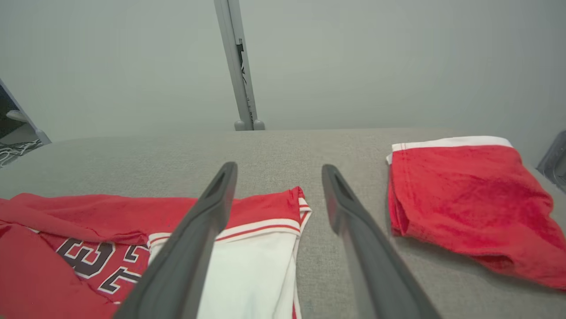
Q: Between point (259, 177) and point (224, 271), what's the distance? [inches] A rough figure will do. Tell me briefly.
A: Somewhere around 6 in.
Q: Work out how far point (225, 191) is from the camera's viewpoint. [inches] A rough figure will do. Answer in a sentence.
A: I'd estimate 3 in.
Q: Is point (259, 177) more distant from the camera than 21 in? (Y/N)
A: N
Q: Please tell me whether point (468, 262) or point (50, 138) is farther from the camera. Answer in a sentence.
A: Point (50, 138) is the farther one.
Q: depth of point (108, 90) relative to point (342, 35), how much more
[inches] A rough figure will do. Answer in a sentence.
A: Depth difference is 8 in.
